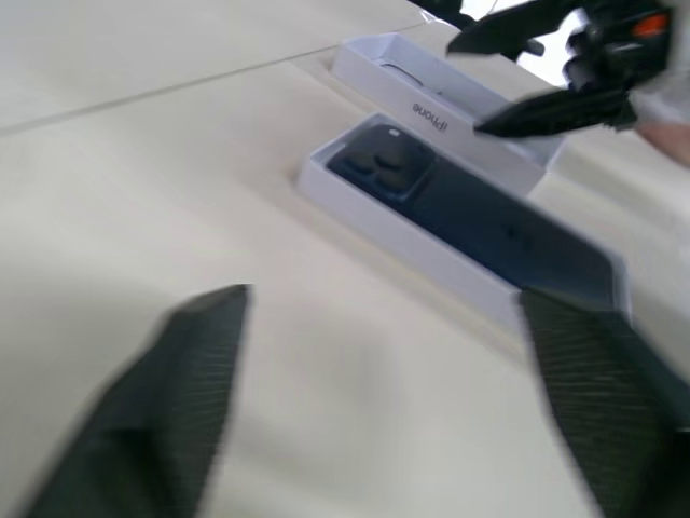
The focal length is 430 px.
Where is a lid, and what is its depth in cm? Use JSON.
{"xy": [431, 106], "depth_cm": 29.5}
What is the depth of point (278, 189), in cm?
20.6
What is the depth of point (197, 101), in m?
0.230
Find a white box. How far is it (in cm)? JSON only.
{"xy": [401, 231], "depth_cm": 18.6}
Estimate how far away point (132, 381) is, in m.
0.062
